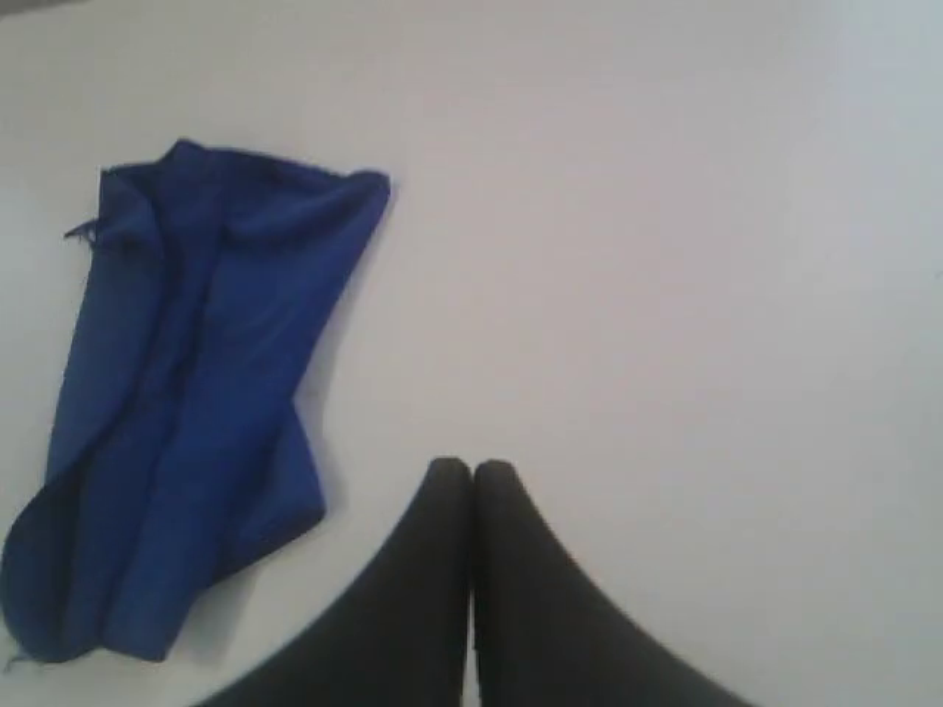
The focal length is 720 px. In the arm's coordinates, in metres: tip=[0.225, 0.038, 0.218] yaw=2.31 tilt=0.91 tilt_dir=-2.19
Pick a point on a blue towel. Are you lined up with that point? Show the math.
Blue towel: pixel (184, 399)
Where the gripper would land if lowered vertically: (584, 654)
Error right in the image ~ -0.203 m
Error up in the image ~ 0.125 m
Image right, in the arm's axes = (cos(yaw), sin(yaw)) = (cos(2.31), sin(2.31)) = (-0.674, 0.739)
Image up, in the arm's axes = (-sin(yaw), cos(yaw)) = (-0.739, -0.674)
Move = error right * image right + error up * image up = -0.203 * (-0.674, 0.739) + 0.125 * (-0.739, -0.674) = (0.044, -0.234) m
New position = tip + move = (0.225, 0.038) + (0.044, -0.234) = (0.269, -0.196) m
Length of the move = sqrt(0.044**2 + (-0.234)**2) = 0.238 m
Lined up (within 0.02 m)? 0.238 >= 0.02, so no
